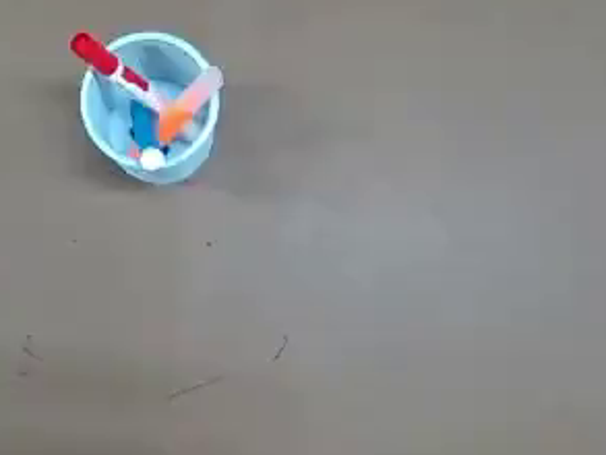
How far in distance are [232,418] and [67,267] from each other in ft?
0.567

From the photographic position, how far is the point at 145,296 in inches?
24.17

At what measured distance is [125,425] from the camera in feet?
1.981

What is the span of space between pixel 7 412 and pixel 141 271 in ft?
0.490

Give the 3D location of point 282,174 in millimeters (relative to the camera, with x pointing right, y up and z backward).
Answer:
(-17, 40, -630)

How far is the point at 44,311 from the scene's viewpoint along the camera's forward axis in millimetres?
607

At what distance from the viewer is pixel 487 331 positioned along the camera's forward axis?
0.631 m

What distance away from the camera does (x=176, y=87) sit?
0.594 metres

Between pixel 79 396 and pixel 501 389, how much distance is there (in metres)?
0.329

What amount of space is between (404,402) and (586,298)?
0.547 ft

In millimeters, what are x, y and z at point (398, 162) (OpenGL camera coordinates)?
(74, 50, -638)

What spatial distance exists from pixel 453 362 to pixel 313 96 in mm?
236

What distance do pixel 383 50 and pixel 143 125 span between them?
0.204 m

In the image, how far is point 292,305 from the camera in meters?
0.622

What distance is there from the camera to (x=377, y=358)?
2.044ft

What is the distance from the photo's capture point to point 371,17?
0.646 meters

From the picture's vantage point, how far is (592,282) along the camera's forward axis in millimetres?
641

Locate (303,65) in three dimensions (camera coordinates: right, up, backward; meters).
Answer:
(-0.001, 0.126, -0.639)
